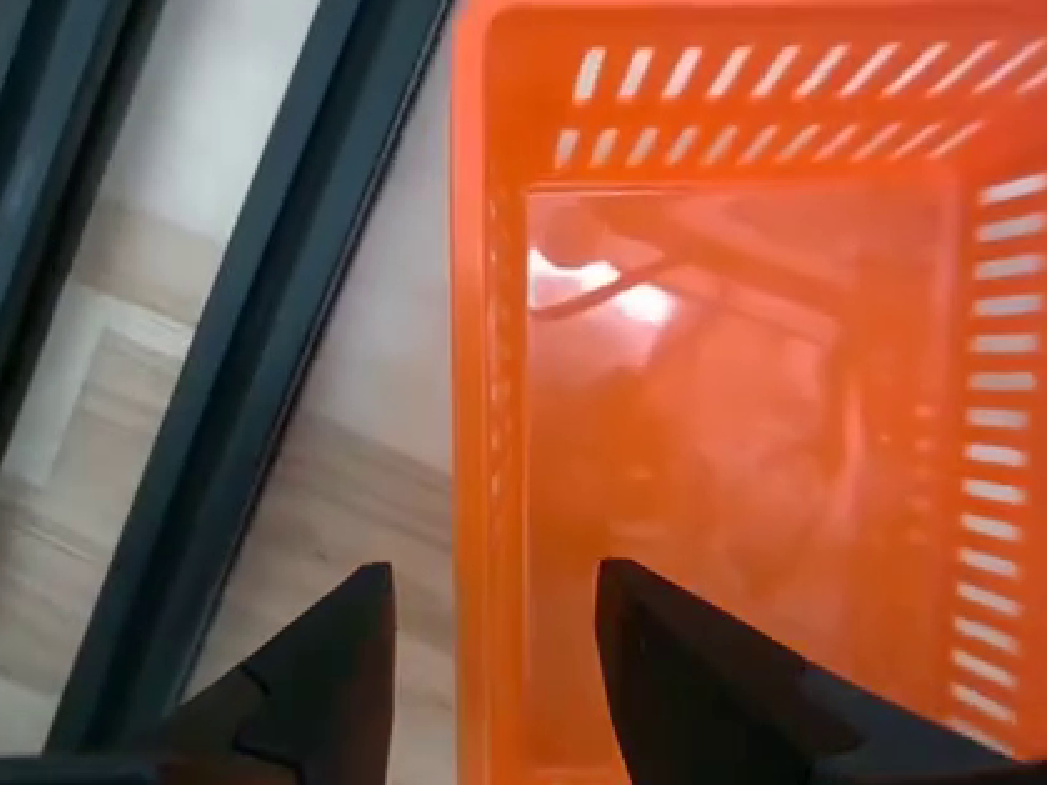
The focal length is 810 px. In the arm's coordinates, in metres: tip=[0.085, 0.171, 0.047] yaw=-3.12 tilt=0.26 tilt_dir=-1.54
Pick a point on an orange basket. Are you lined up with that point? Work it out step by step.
Orange basket: at (830, 213)
Where the gripper would land: (470, 520)
Error right in the picture ≈ 0.072 m
Error up in the picture ≈ 0.062 m
Picture right, in the arm's axes = (cos(yaw), sin(yaw)) = (cos(-3.12), sin(-3.12)) = (-1.000, -0.022)
Picture up, in the arm's axes = (-sin(yaw), cos(yaw)) = (0.022, -1.000)
Move = error right · picture right + error up · picture up = 0.072 · (-1.000, -0.022) + 0.062 · (0.022, -1.000) = (-0.071, -0.064) m
Goal = tip + move = (0.085, 0.171) + (-0.071, -0.064) = (0.014, 0.107) m
Distance to move = √((-0.071)² + (-0.064)²) = 0.096 m
Lined up (within 0.02 m)? 0.096 ≥ 0.02, so no
